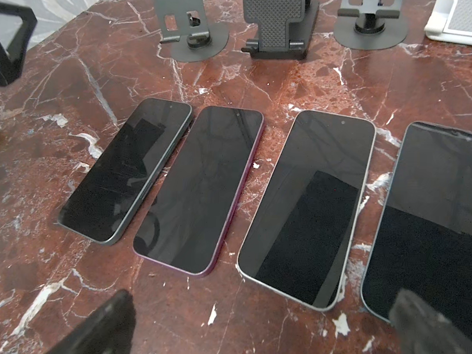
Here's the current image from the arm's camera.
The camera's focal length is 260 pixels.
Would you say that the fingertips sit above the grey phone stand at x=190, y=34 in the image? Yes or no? no
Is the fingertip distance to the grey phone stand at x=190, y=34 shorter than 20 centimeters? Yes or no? no
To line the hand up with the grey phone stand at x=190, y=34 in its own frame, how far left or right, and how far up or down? left 8.1 centimeters, then up 6.3 centimeters
